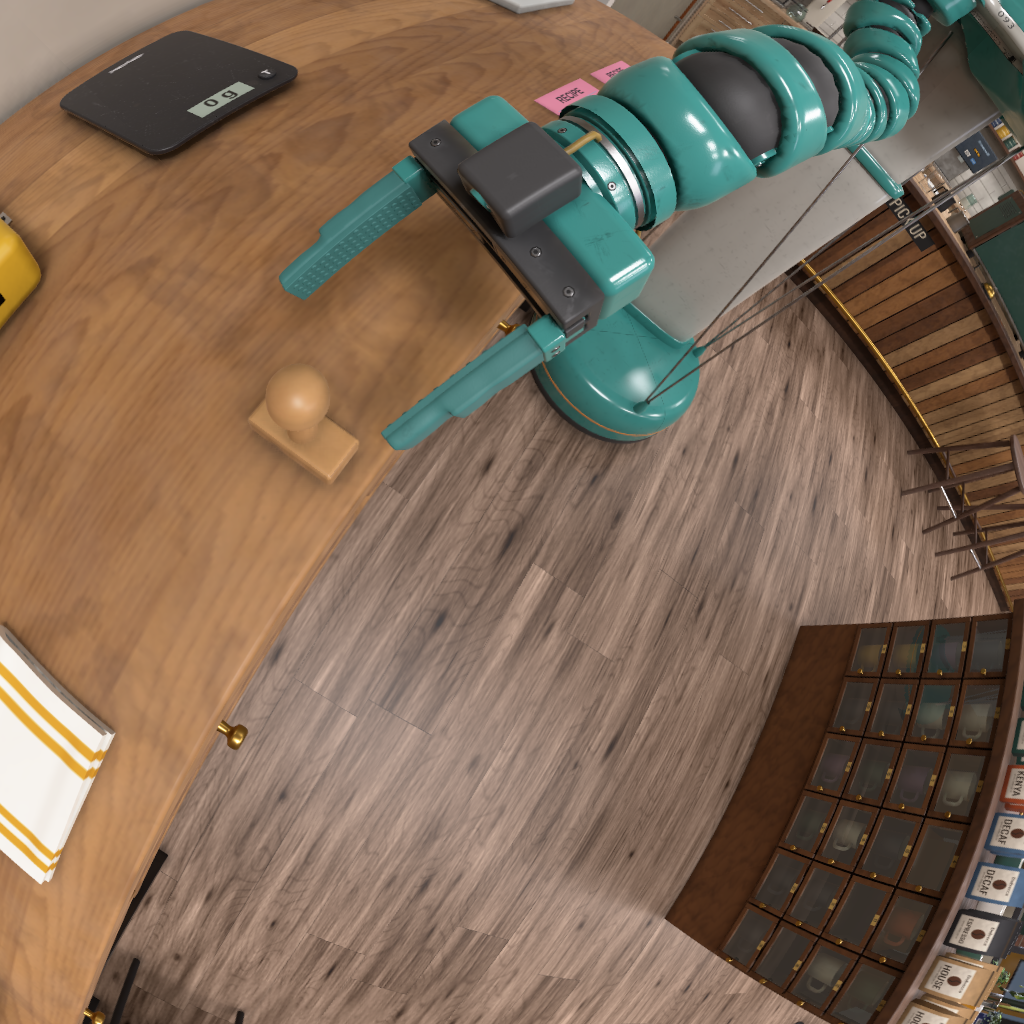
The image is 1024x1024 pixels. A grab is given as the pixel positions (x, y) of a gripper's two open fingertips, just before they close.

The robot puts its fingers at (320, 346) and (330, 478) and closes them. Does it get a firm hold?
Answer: Yes

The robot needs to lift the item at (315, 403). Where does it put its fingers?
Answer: [[249, 421], [349, 402]]

